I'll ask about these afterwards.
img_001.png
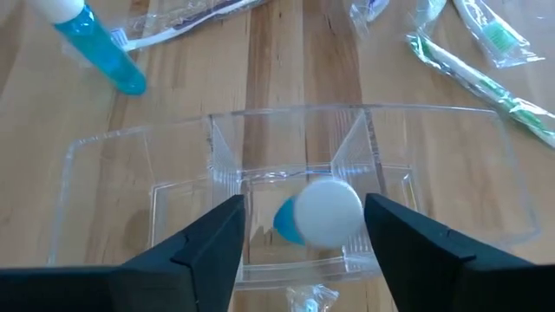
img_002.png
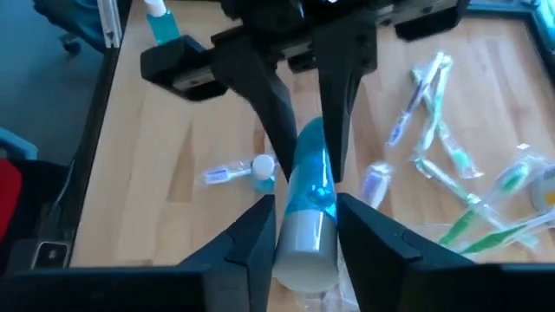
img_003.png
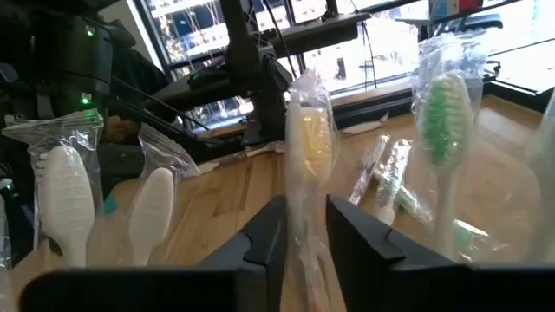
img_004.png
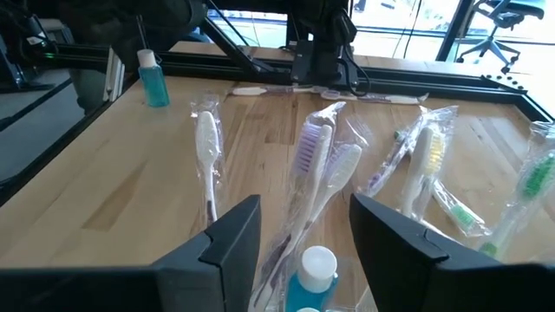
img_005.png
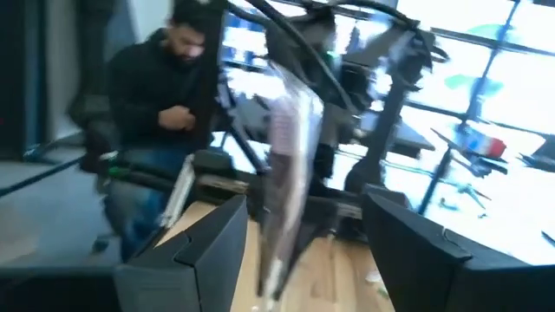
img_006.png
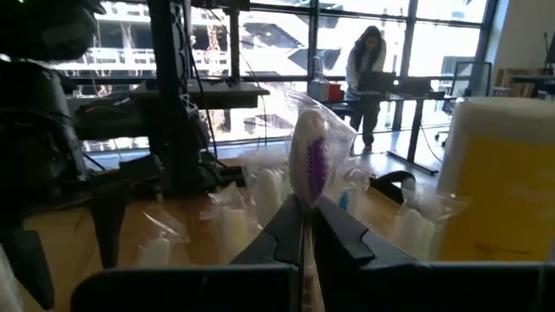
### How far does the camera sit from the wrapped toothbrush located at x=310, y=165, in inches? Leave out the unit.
3.6

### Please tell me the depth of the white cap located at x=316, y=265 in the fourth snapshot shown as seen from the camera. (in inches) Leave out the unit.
6.8

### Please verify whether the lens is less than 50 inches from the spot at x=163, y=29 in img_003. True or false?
False

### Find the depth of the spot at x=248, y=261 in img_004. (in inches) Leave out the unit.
3.2

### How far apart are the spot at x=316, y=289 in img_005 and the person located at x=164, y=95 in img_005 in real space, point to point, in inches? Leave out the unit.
38.5

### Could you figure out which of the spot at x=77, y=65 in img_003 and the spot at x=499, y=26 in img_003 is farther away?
spot at x=499, y=26 in img_003

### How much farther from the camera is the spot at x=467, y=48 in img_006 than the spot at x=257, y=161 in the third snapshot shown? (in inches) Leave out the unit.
142.3

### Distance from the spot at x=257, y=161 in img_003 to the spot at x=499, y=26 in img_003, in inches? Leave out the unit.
113.6

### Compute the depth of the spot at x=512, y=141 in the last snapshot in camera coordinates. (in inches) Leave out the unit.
9.5

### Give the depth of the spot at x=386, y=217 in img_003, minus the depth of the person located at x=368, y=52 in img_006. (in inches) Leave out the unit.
-87.5

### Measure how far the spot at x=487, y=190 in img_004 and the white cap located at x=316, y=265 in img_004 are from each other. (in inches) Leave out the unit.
11.9

